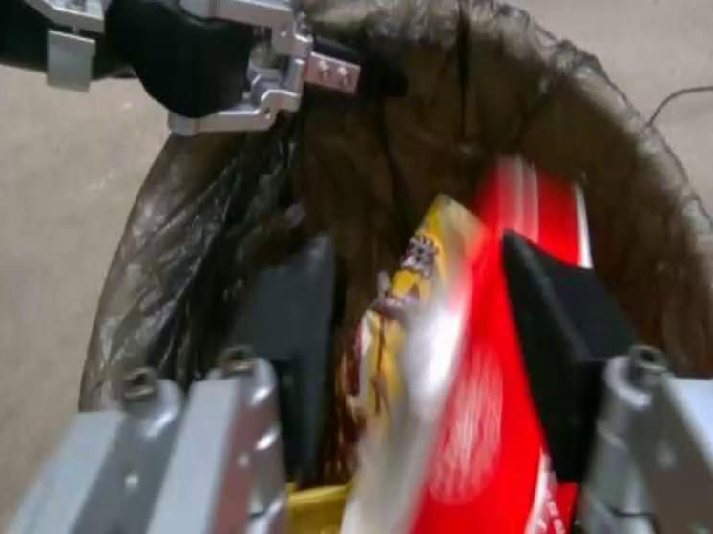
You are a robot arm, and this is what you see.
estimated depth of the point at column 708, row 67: 119.8 cm.
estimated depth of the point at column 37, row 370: 68.8 cm.
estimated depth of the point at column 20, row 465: 60.6 cm.
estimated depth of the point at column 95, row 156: 99.4 cm.
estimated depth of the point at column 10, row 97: 113.9 cm.
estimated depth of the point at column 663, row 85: 114.1 cm.
